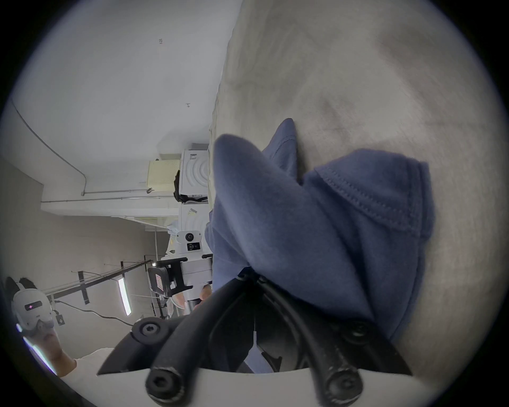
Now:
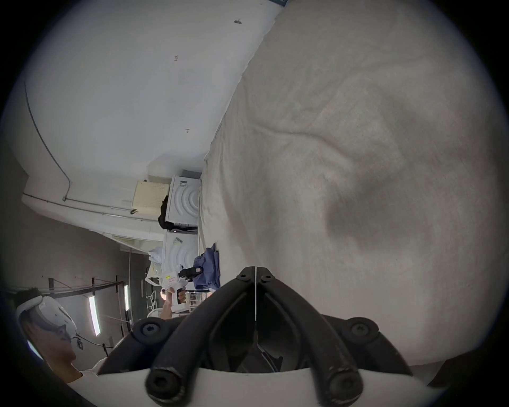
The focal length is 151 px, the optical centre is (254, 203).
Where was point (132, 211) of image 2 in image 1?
[148, 191]
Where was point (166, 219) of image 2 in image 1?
[180, 193]
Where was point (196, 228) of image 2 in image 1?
[207, 198]
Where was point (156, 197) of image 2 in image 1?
[170, 173]
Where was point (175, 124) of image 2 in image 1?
[175, 101]
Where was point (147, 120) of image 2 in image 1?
[146, 103]
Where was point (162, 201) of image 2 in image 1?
[175, 176]
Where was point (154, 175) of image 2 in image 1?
[165, 152]
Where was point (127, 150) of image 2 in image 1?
[134, 135]
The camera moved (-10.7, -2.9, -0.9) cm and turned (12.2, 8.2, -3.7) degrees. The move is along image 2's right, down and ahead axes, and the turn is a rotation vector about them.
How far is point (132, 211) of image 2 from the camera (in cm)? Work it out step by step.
In image 1: (148, 191)
Lens distortion: too large to triangulate
Estimated depth ≈ 151.7 cm
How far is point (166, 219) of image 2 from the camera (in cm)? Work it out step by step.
In image 1: (180, 193)
Lens distortion: too large to triangulate
Estimated depth ≈ 137.8 cm
